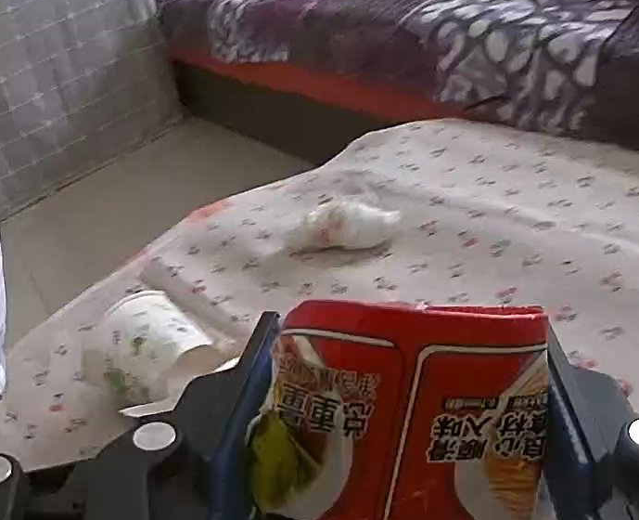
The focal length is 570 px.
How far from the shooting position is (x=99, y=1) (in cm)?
120.5

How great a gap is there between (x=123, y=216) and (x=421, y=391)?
1158 mm

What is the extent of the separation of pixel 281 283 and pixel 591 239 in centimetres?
23.8

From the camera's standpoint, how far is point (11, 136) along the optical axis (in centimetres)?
119.9

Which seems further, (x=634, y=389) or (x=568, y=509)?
(x=634, y=389)

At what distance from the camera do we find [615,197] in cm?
42.7

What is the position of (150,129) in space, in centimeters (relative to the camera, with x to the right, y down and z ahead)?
(-44.7, -32.7, 142.6)

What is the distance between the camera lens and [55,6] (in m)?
1.144

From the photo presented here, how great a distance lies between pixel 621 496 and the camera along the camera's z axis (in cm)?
6.6

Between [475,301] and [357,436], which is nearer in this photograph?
[357,436]

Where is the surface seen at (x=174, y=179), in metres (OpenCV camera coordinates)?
(-0.324, -0.171, 1.238)

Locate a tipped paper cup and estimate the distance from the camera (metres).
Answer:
(151, 347), 0.346 metres

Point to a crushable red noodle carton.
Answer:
(397, 510)

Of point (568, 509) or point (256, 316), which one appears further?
point (256, 316)

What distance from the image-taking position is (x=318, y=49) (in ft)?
2.848

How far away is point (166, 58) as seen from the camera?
137.3 cm

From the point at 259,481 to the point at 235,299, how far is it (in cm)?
35.6

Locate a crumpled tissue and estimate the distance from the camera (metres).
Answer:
[346, 224], 0.448 metres

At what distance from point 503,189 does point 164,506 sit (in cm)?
45.0

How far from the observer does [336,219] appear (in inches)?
17.73
